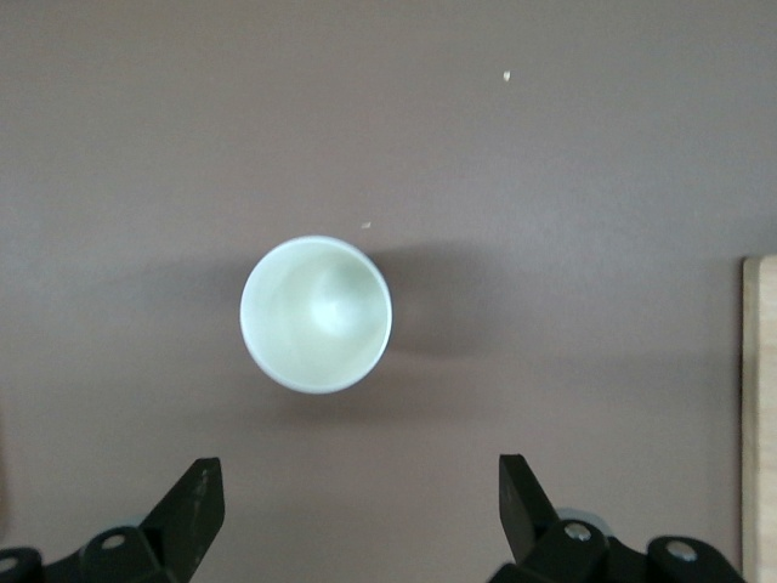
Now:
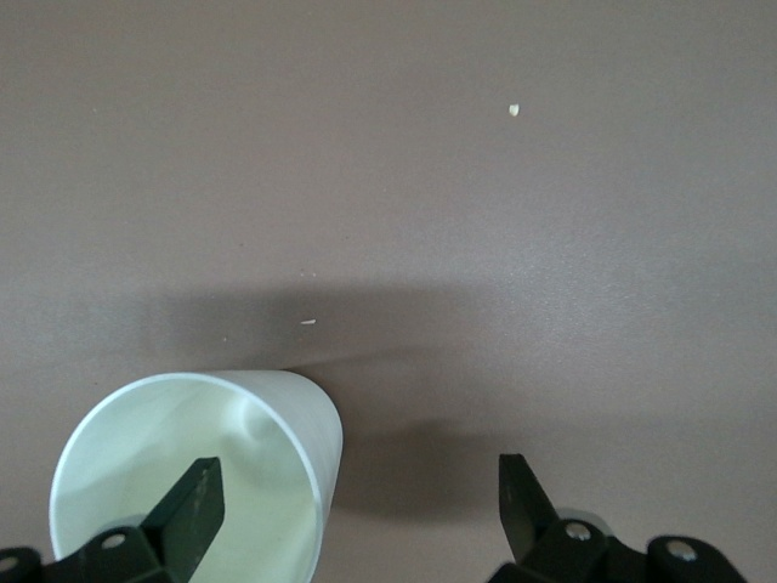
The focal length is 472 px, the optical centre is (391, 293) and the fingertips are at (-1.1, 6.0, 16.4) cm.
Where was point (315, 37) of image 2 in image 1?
[366, 24]
